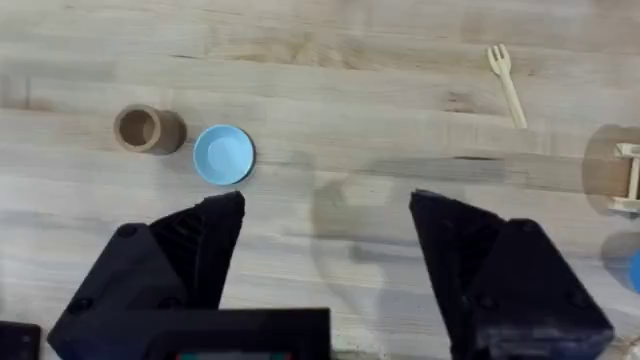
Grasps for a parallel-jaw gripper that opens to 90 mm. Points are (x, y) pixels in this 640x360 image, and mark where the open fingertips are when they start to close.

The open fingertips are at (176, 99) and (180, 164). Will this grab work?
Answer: No

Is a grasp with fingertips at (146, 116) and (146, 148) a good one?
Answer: No

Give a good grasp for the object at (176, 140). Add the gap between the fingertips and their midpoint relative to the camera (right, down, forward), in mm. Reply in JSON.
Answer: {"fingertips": [[143, 161], [159, 101]], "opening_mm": 78, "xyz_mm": [-218, -54, 460]}

